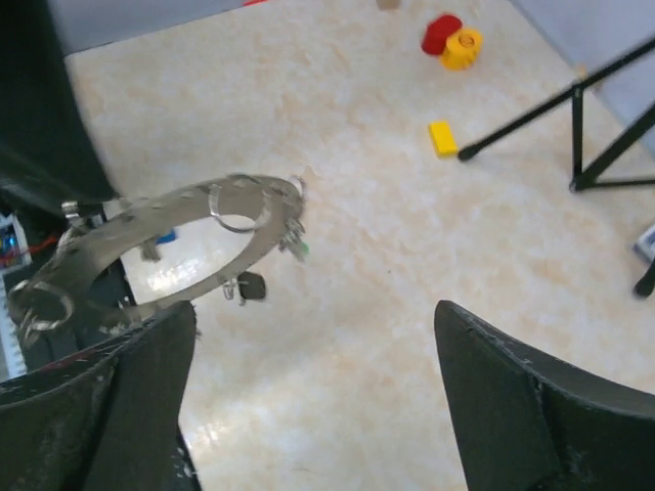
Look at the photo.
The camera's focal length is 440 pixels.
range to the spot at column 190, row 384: 0.450 m
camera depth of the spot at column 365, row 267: 0.517 m
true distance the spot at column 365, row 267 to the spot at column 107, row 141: 0.364 m
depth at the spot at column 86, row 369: 0.085 m
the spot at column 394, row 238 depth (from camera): 0.535 m
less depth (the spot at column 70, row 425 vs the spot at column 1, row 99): the spot at column 70, row 425
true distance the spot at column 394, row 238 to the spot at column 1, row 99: 0.447 m
